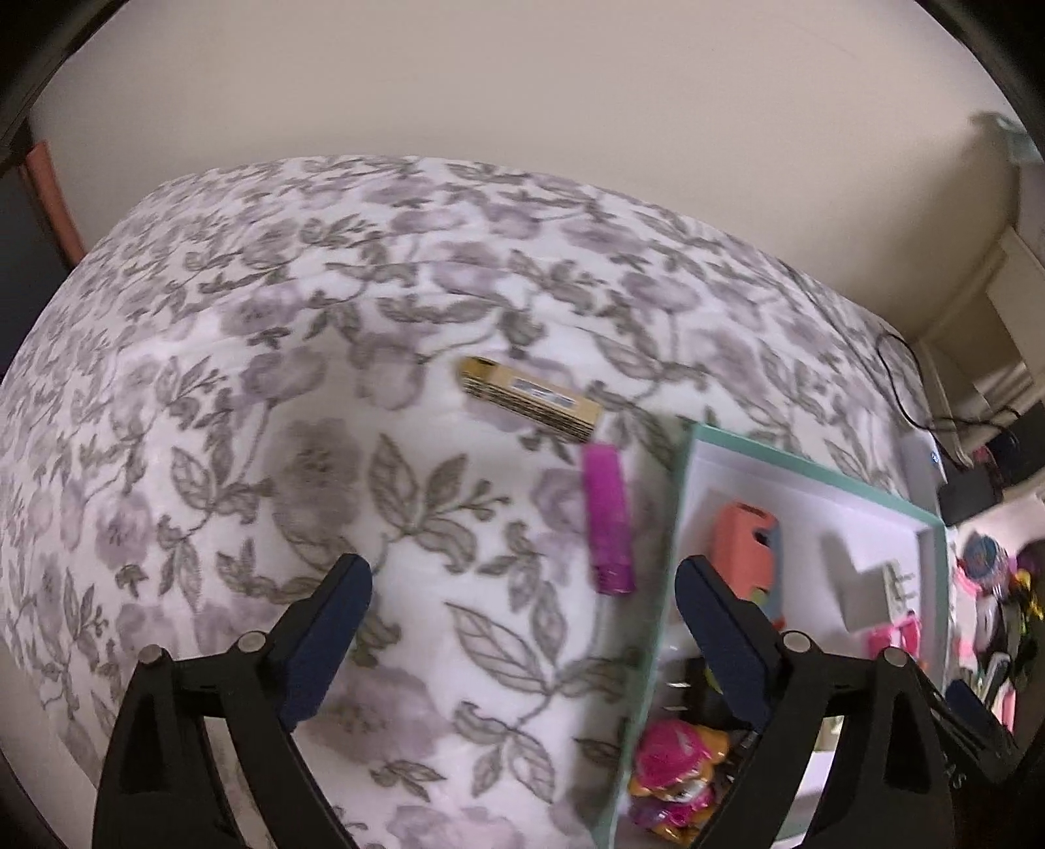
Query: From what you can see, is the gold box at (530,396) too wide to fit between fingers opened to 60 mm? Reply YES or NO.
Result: NO
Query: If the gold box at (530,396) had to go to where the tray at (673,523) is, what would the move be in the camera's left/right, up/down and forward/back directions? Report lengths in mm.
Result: 71 mm to the right; 65 mm down; 30 mm back
